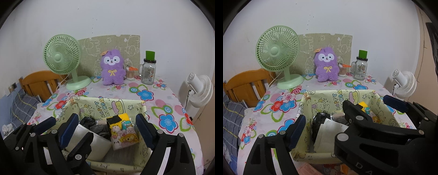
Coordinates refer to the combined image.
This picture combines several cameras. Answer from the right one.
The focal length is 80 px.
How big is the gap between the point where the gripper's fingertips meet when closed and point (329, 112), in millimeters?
105

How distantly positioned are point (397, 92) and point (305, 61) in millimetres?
819

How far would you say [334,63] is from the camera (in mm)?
444

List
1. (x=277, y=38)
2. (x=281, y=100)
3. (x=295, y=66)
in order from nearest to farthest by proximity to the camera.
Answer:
(x=277, y=38) < (x=281, y=100) < (x=295, y=66)

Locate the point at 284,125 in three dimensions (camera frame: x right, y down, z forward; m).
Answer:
(-0.149, 0.099, 0.218)

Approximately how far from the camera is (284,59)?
28.6cm

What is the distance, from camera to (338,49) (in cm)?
50.0

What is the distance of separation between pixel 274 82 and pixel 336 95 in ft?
1.557

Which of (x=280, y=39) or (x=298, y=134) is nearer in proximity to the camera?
(x=298, y=134)

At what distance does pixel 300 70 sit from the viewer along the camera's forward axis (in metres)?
0.534

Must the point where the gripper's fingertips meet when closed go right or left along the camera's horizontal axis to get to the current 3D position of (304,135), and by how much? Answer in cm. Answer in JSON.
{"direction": "left", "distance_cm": 5.0}

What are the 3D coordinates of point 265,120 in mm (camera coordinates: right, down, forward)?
(-237, 97, 217)

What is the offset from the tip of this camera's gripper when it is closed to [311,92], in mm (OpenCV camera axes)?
(-47, -40, 68)

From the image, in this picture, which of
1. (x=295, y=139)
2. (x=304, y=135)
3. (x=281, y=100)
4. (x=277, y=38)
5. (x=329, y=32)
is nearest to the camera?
(x=295, y=139)

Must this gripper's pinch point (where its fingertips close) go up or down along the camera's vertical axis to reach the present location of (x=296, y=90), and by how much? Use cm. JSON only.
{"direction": "up", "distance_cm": 5.0}

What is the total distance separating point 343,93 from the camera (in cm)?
20.8

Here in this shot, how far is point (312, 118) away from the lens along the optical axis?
0.225 m

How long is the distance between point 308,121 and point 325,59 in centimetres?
36.0

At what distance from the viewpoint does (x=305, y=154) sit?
8.2 centimetres

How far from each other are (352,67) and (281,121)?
0.484 metres

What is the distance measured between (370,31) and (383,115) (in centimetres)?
60.8

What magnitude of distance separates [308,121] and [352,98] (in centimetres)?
12.6

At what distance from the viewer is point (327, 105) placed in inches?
8.74

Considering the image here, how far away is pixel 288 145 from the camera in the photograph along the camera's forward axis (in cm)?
6.1

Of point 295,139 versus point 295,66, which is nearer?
point 295,139

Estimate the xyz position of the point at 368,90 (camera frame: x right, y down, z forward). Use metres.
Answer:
(0.104, -0.010, 0.213)

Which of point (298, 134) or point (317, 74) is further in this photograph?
point (317, 74)
